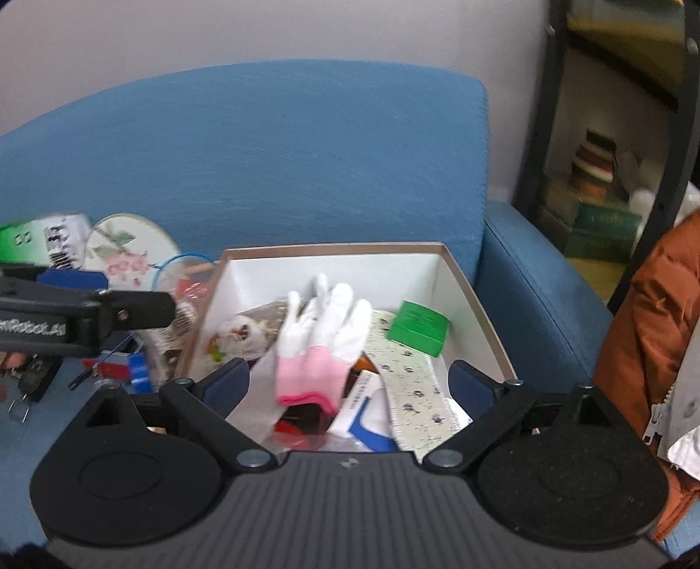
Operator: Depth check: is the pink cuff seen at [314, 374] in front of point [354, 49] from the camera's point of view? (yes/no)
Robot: Yes
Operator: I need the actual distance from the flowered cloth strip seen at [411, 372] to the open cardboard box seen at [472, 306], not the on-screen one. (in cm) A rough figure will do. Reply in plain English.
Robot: The open cardboard box seen at [472, 306] lies at a distance from the flowered cloth strip seen at [411, 372] of about 9 centimetres.
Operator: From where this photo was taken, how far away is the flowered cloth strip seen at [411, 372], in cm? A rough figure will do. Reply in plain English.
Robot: Seen from the camera, the flowered cloth strip seen at [411, 372] lies at a depth of 30 centimetres.
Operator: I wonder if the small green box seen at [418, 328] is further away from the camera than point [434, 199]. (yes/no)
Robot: No
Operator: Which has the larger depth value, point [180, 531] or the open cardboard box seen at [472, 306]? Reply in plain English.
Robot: Depth comparison of point [180, 531] and the open cardboard box seen at [472, 306]: the farther is the open cardboard box seen at [472, 306].
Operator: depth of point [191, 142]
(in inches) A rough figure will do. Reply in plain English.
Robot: Point [191, 142] lies at roughly 13 inches from the camera.
